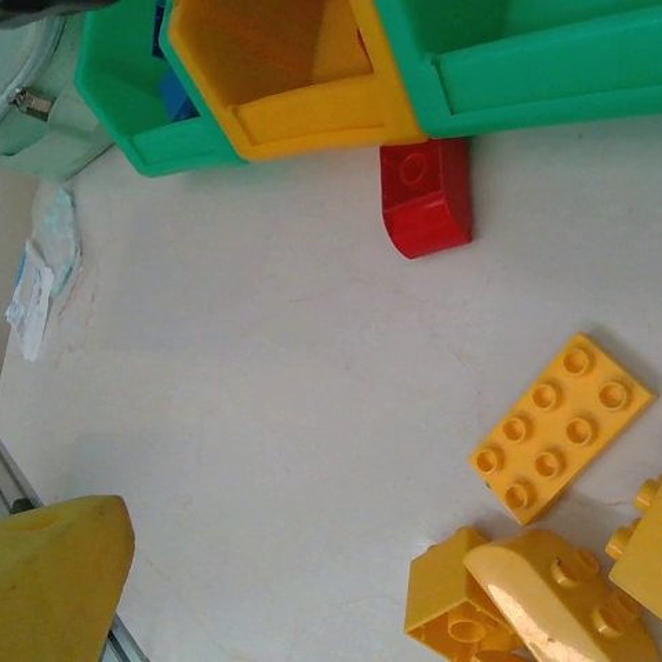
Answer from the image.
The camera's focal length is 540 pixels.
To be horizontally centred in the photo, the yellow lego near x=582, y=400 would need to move left.
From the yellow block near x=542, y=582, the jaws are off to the left as seen in the photo.
